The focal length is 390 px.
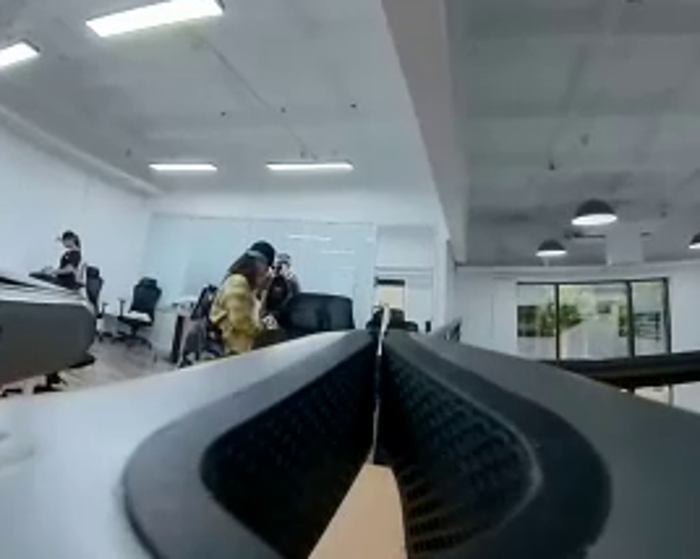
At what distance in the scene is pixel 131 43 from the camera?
3660mm

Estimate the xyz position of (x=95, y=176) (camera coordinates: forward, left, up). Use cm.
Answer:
(587.0, 425.4, 145.0)

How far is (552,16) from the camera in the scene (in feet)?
8.551

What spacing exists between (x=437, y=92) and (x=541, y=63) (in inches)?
95.51

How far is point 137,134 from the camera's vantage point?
6.161 meters

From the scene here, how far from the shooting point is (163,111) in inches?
210.43

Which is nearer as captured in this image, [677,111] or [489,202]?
[677,111]

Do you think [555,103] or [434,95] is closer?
[434,95]

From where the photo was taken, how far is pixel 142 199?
668.0cm

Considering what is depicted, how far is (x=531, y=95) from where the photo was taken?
12.506 feet

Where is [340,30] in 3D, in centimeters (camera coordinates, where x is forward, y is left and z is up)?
(326.8, 12.7, 236.3)

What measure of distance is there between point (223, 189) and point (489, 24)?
200.23 inches

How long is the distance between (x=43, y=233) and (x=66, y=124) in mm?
1685

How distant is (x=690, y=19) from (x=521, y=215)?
4431 mm

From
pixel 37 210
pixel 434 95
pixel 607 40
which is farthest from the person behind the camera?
pixel 37 210

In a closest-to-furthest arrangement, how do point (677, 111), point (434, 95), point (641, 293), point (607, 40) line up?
point (434, 95) → point (607, 40) → point (677, 111) → point (641, 293)

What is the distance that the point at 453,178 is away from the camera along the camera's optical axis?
9.943ft

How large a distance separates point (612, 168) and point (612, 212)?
6.752 ft

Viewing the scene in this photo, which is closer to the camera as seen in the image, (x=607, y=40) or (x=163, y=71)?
(x=607, y=40)

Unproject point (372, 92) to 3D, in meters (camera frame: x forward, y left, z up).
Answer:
(4.402, -0.250, 2.244)

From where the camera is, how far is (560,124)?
428.8 centimetres

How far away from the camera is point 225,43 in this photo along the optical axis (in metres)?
3.630

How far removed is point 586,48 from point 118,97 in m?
6.222
